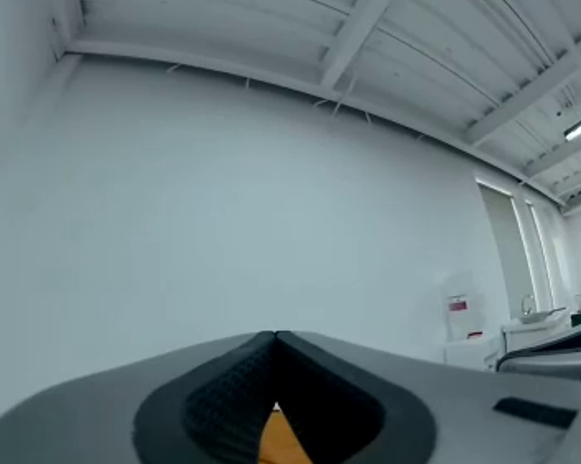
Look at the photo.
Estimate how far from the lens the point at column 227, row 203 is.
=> About 1303 millimetres
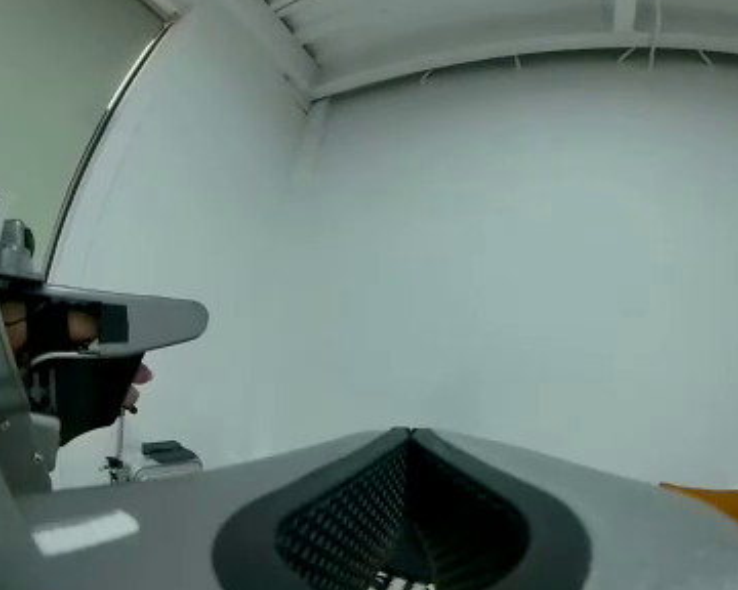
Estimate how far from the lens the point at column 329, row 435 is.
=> About 1418 millimetres
